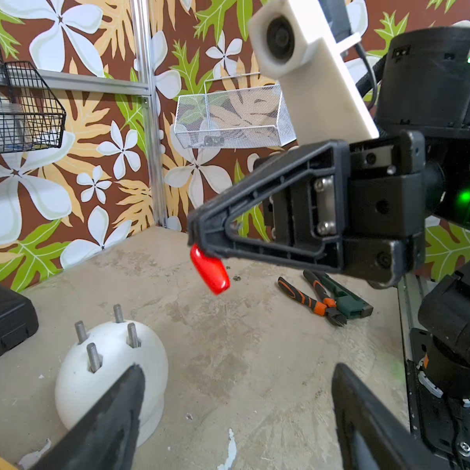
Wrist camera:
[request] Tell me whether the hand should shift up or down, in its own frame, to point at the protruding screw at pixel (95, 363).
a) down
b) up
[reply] a
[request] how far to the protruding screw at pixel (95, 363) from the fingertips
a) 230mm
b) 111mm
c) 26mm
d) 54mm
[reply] a
